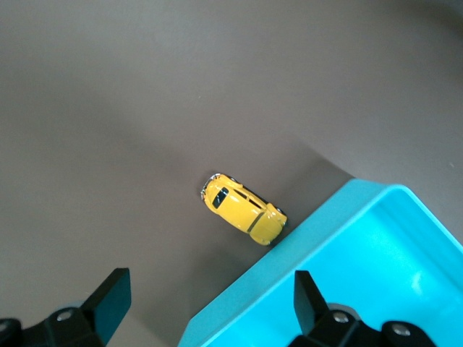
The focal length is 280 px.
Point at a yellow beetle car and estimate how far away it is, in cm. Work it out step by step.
Pixel: (227, 198)
Endpoints: (205, 183), (279, 233)
Apparent size = sqrt((279 - 205)**2 + (233 - 183)**2) = 89 px
Real size ~ 10.9 cm
Depth = focal length * real size / apparent size = 280 * 10.9 / 89 = 34.3 cm
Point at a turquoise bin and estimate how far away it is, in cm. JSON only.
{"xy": [378, 254], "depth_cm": 35.8}
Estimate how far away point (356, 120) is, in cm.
33.4
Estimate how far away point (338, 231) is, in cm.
25.5
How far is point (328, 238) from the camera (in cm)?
25.8
